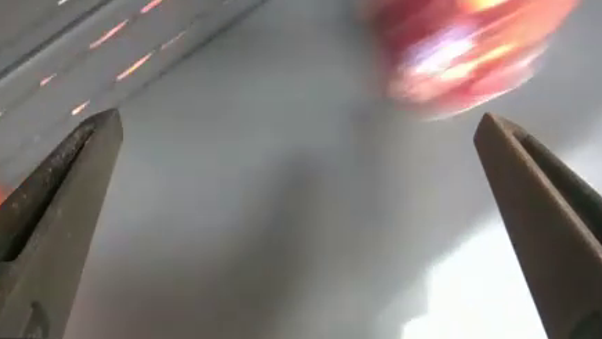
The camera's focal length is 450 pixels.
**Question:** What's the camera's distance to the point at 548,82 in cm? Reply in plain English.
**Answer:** Roughly 21.2cm from the viewpoint.

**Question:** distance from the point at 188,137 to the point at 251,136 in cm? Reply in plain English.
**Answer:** I get 2.9cm.

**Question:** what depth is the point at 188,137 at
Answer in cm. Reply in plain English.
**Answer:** 20.8cm or so.

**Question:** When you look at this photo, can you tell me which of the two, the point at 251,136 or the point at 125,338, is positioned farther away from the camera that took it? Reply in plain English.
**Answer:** The point at 251,136 is more distant.

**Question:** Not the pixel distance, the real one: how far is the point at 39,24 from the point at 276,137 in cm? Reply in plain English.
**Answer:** It's about 10.5cm.

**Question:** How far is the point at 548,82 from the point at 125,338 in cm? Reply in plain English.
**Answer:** I get 21.4cm.

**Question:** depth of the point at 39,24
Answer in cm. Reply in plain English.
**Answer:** Close to 15.6cm.

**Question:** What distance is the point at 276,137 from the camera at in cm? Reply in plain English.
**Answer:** That's 20.5cm.

